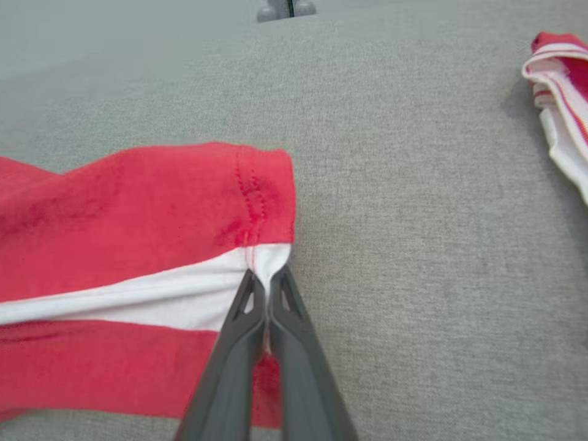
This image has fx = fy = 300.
**Question:** Give me the depth of the point at (392, 341).
**Answer:** about 12.7 cm

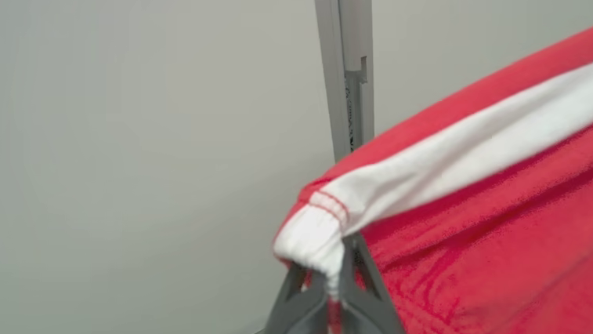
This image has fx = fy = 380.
**Question:** Give me the depth of the point at (133, 45).
**Answer:** about 38.6 cm

